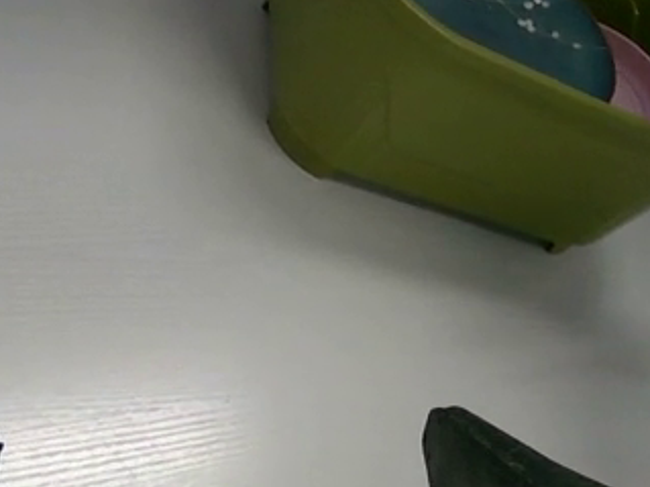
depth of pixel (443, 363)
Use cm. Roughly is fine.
59 centimeters
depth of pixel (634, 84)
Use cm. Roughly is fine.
74 centimeters
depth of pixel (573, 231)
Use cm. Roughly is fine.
70 centimeters
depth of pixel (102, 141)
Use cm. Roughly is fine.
53 centimeters
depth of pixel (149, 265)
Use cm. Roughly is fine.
49 centimeters
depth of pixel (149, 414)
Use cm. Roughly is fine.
44 centimeters
